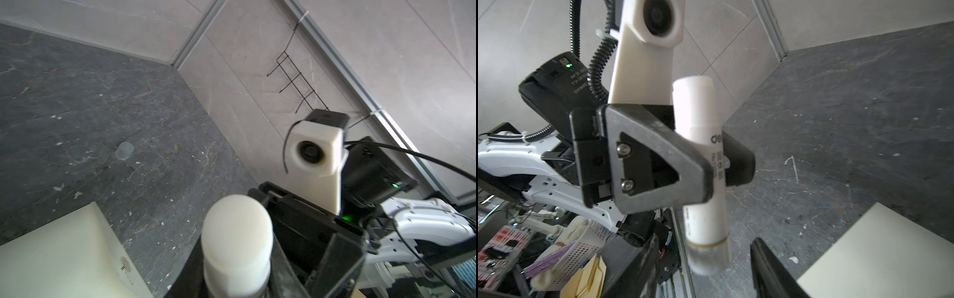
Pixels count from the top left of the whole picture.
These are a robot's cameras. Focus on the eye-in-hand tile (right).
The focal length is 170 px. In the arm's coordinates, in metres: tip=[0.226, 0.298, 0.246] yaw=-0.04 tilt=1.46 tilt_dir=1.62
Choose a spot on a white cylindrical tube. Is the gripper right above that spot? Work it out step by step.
White cylindrical tube: pixel (701, 145)
Where the gripper would land: (703, 244)
Gap right in the picture ≈ 0.031 m
Gap up in the picture ≈ 0.017 m
Picture right, in the arm's axes = (cos(yaw), sin(yaw)) = (cos(-0.04), sin(-0.04)) = (0.999, -0.040)
Picture up, in the arm's axes = (-sin(yaw), cos(yaw)) = (0.040, 0.999)
Move = gap right × picture right + gap up × picture up = 0.031 × (0.999, -0.040) + 0.017 × (0.040, 0.999) = (0.032, 0.016) m
Goal = tip + move = (0.226, 0.298) + (0.032, 0.016) = (0.258, 0.314) m
Length of the move = √(0.032² + 0.016²) = 0.036 m
Lined up (within 0.02 m)? 0.036 ≥ 0.02, so no
